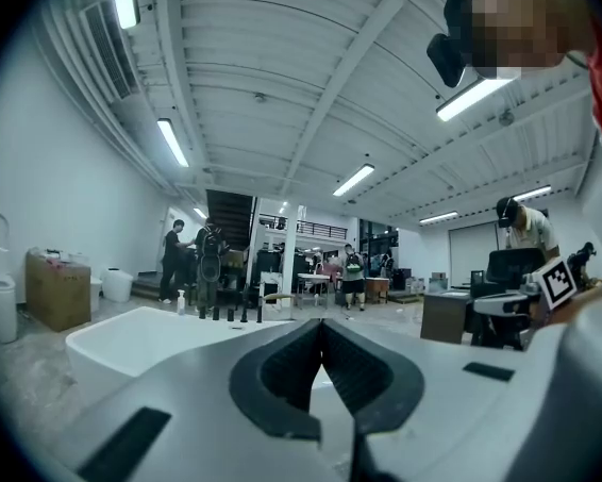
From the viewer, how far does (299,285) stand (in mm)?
3940

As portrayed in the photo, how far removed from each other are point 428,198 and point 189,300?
19.077ft

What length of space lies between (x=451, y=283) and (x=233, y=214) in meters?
7.473

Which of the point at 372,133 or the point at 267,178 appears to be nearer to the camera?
the point at 372,133

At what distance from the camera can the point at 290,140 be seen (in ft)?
7.497

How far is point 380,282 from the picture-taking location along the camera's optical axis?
421.7 centimetres

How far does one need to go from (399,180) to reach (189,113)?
3.560m

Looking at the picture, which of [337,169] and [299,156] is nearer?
[299,156]

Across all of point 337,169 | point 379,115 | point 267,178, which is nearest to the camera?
point 379,115

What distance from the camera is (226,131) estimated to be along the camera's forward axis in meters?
2.127

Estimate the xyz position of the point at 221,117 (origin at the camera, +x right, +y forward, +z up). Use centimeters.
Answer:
(-116.9, 184.9, 174.3)

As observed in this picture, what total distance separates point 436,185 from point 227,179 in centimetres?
484.0

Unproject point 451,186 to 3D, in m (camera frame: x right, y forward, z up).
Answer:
(3.279, 2.541, 1.203)

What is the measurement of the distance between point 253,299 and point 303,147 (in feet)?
10.210

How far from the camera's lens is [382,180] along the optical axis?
9.750 feet

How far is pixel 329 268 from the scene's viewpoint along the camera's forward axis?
4.250 meters

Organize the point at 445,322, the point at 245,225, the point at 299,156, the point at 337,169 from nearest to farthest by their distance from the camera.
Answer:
the point at 445,322 < the point at 299,156 < the point at 337,169 < the point at 245,225

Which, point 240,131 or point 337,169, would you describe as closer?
point 240,131

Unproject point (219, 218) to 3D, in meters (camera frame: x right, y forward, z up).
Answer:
(-2.361, 4.413, 0.636)

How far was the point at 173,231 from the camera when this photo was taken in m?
2.752

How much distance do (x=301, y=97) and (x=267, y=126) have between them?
70.2cm

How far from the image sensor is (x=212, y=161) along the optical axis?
2.925 meters

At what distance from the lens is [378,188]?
3152 millimetres
